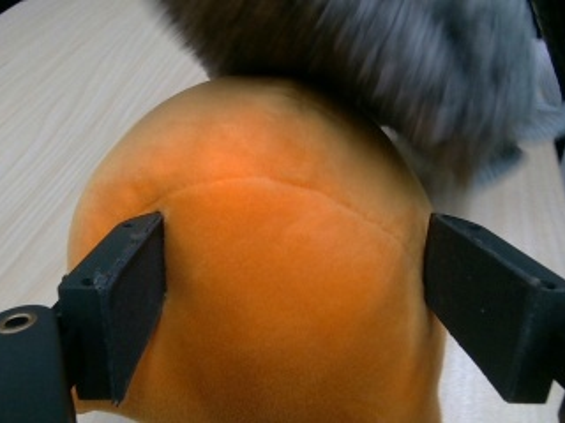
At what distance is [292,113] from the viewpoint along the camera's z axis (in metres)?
0.09

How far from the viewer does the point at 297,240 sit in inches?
3.21

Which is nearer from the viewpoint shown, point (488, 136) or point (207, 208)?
point (207, 208)

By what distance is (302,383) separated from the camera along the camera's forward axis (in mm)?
85

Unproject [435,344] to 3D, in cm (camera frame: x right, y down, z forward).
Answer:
(3.8, 3.3, 9.7)

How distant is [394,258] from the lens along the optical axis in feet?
0.28

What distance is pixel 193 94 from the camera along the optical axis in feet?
0.31

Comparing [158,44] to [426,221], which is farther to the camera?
[158,44]

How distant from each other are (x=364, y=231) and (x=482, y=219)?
0.15m

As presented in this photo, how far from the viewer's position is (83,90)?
0.33 m

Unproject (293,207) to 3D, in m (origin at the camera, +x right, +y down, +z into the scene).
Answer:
(0.002, -0.001, 0.081)

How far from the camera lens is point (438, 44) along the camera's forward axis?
0.314 feet

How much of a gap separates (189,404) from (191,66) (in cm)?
30.8

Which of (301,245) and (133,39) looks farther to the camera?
(133,39)

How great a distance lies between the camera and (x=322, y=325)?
8.3cm

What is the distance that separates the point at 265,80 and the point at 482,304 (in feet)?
0.23

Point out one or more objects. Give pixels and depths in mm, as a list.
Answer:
- orange plush toy (267, 265): 82 mm

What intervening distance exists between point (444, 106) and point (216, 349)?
0.08m
